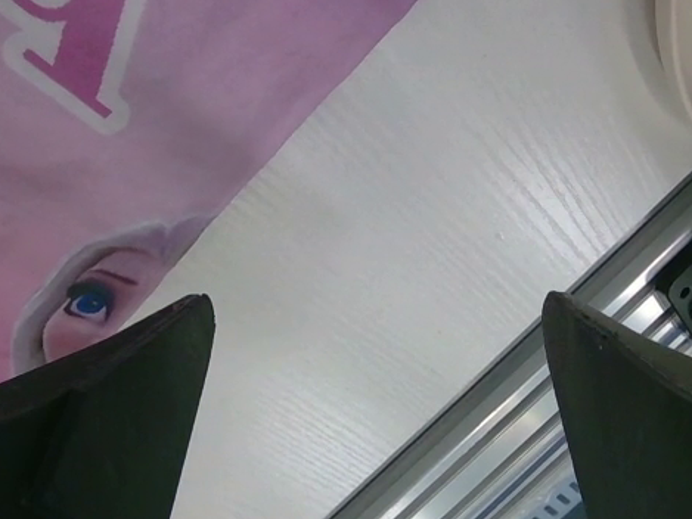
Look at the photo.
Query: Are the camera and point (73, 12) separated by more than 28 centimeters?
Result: No
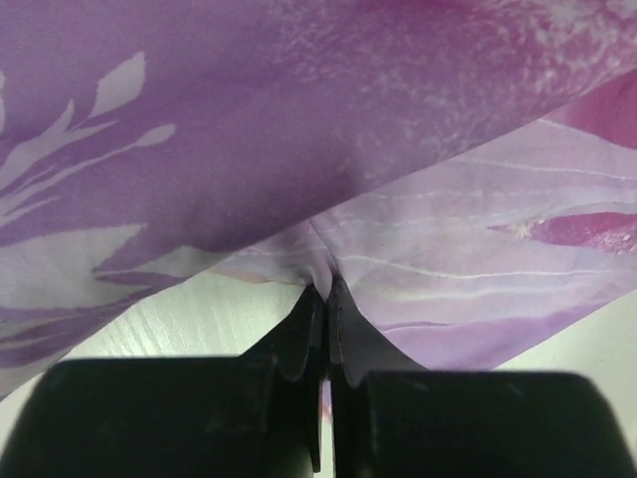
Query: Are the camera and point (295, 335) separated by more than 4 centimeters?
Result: Yes
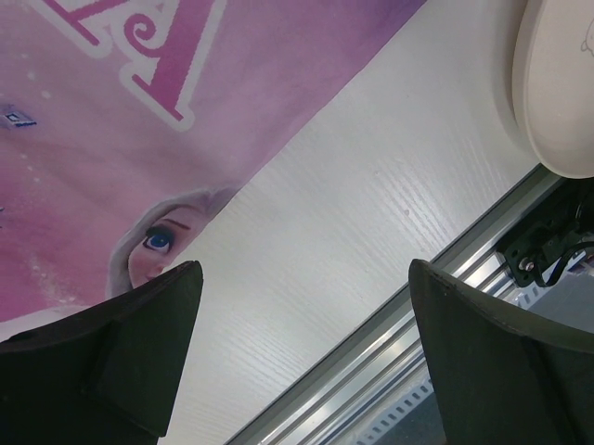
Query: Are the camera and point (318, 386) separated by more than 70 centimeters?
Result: No
